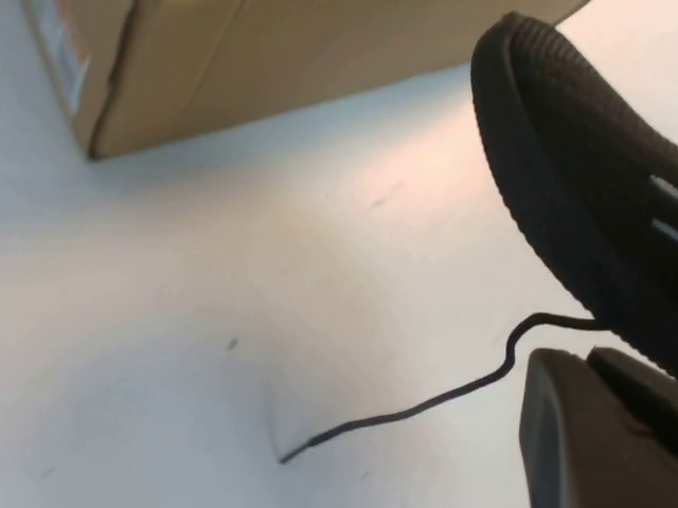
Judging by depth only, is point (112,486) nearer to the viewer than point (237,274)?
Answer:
Yes.
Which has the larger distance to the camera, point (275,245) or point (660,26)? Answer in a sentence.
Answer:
For point (275,245) versus point (660,26), the deeper object is point (660,26).
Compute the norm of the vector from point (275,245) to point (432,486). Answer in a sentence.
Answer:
The direct distance between point (275,245) and point (432,486) works out to 15.4 cm.
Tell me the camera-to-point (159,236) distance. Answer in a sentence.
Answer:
The distance between the lens and point (159,236) is 31.4 cm.
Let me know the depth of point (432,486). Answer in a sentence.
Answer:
Point (432,486) has a depth from the camera of 34.7 cm.
